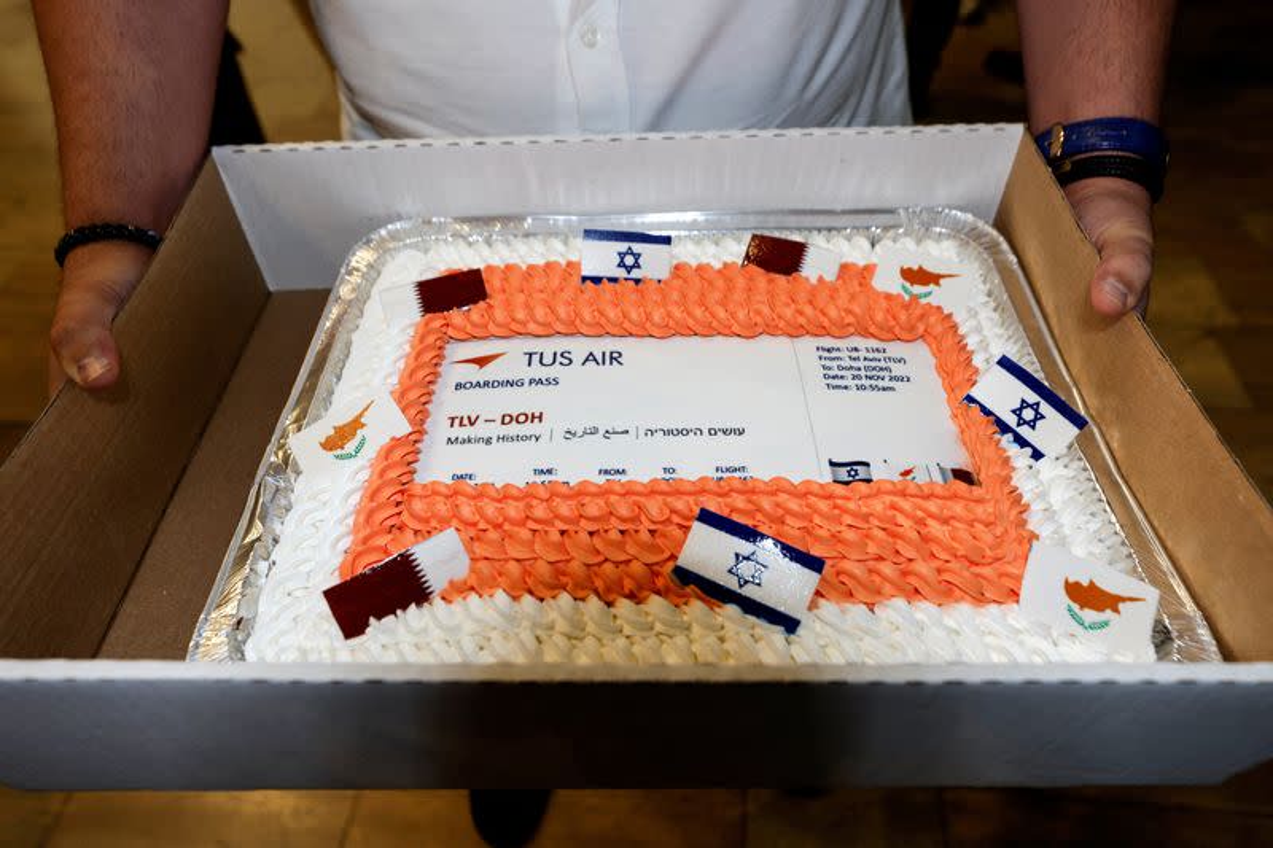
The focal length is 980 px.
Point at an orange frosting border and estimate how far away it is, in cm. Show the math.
Location: (661, 511)
Opposite edges: (393, 439), (1009, 473)
Apparent size = √((1009 − 393)² + (473 − 439)²) = 617 px
True size ≈ 28.9 cm
Distance = focal length × true size ÷ apparent size = 980 × 28.9 ÷ 617 = 45.9 cm
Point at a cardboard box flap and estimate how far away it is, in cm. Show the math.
Location: (595, 182)
Opposite edges: (239, 201), (1009, 156)
Apparent size = √((1009 − 239)² + (201 − 156)²) = 771 px
True size ≈ 45.0 cm
Distance = focal length × true size ÷ apparent size = 980 × 45.0 ÷ 771 = 57.2 cm
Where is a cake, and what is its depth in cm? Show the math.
Location: (640, 524)
Opposite edges: (296, 486), (1098, 492)
Apparent size = √((1098 − 296)² + (492 − 486)²) = 802 px
True size ≈ 37.3 cm
Distance = focal length × true size ÷ apparent size = 980 × 37.3 ÷ 802 = 45.6 cm
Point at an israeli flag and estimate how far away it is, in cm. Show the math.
Location: (748, 570)
Opposite edges: (686, 541), (810, 599)
Apparent size = √((810 − 686)² + (599 − 541)²) = 137 px
True size ≈ 5.9 cm
Distance = focal length × true size ÷ apparent size = 980 × 5.9 ÷ 137 = 42.2 cm
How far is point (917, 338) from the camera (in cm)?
53.8
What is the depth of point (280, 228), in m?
0.577
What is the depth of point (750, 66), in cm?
54.5
